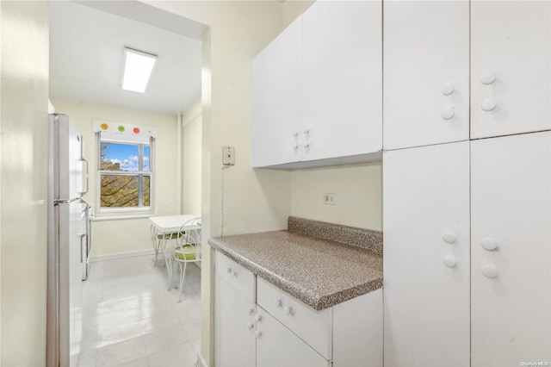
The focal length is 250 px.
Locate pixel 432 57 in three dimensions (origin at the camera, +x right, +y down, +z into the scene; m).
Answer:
(0.48, -0.39, 0.77)

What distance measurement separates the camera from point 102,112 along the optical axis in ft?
13.3

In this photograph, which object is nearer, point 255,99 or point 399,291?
point 399,291

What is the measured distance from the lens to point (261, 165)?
5.36ft

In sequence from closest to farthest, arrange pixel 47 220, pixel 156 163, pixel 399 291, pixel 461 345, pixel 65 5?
pixel 461 345 → pixel 399 291 → pixel 47 220 → pixel 65 5 → pixel 156 163

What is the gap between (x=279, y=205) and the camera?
1.86 metres

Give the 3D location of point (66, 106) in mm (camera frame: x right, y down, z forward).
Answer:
(-3149, -1162, 3797)

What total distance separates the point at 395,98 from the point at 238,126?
3.47 ft

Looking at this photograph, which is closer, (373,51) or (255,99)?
(373,51)

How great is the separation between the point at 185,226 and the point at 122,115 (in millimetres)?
2532

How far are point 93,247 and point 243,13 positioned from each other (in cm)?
410

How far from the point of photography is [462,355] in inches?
27.9

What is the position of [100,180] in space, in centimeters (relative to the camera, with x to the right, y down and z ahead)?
(-289, -5, 415)

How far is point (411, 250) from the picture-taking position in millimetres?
830

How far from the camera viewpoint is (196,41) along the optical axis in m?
2.34

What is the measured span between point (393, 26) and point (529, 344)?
39.4 inches

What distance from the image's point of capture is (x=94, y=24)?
6.73 ft

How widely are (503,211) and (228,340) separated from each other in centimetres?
139

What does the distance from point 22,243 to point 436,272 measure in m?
1.47

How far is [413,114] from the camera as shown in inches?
32.1

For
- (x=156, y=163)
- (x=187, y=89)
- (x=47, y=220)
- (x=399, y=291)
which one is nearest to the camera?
(x=399, y=291)

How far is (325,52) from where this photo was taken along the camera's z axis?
116cm
